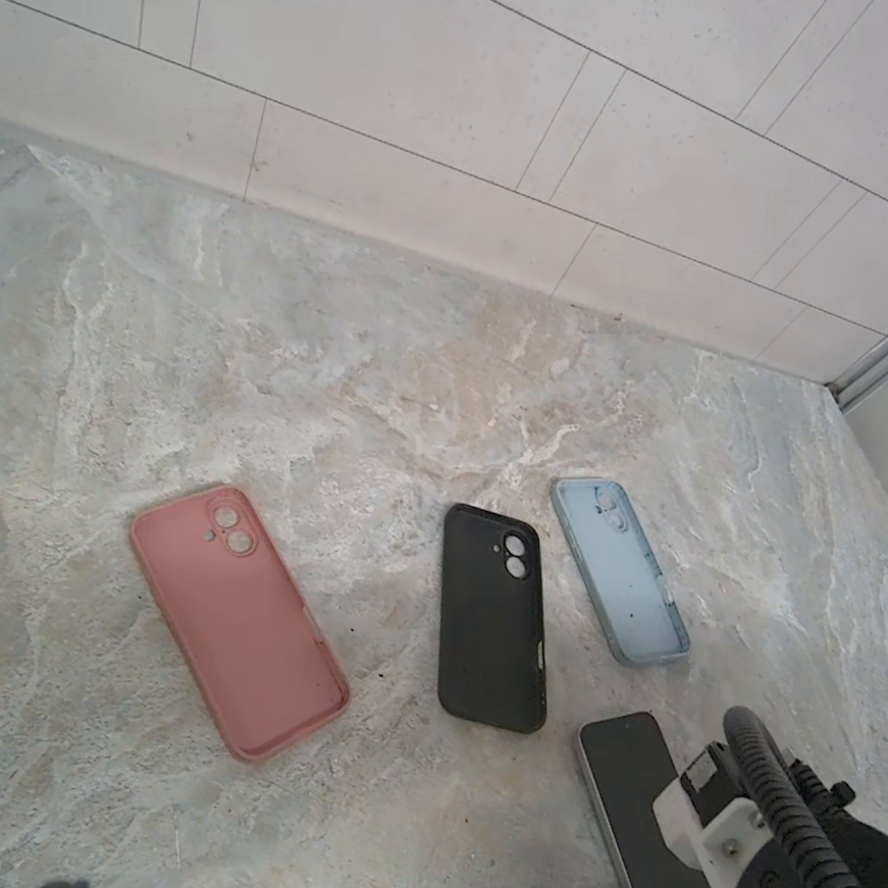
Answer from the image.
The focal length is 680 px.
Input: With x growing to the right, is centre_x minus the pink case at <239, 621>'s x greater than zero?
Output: Yes.
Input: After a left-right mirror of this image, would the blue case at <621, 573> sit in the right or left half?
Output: Left.
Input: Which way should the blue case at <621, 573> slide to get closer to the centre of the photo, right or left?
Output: Left.
